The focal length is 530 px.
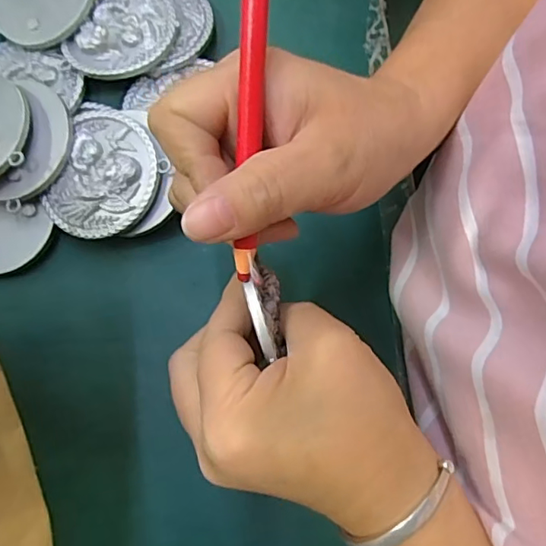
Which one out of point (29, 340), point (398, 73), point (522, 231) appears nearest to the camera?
point (522, 231)

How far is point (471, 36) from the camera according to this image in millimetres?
245

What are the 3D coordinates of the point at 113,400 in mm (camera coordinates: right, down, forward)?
(-92, 76, 306)

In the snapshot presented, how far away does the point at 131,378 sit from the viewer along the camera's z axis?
1.024 ft

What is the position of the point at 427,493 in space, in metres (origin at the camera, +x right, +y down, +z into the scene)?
(0.056, 0.080, 0.179)

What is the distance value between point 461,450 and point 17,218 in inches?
11.15

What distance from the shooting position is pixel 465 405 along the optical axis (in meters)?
0.210

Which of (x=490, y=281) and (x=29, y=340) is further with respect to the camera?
(x=29, y=340)

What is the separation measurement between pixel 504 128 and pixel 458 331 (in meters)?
0.086

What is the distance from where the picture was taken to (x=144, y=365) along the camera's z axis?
0.316 meters

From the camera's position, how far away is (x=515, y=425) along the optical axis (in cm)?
18.2

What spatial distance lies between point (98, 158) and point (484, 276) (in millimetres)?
229

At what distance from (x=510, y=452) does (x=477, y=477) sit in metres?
0.023

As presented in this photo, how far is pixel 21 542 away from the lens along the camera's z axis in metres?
0.213

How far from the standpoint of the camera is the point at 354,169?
19.0 cm

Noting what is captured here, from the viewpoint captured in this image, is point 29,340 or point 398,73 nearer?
point 398,73

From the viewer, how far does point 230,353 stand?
0.613 ft

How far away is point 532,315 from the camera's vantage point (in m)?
0.200

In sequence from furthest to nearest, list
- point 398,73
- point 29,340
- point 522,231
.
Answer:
point 29,340
point 398,73
point 522,231

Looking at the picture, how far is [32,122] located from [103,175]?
53 mm

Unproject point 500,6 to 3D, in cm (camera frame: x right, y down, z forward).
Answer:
(10.7, -12.3, 25.3)

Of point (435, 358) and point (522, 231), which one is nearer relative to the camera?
point (522, 231)

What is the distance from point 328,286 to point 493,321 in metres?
0.108
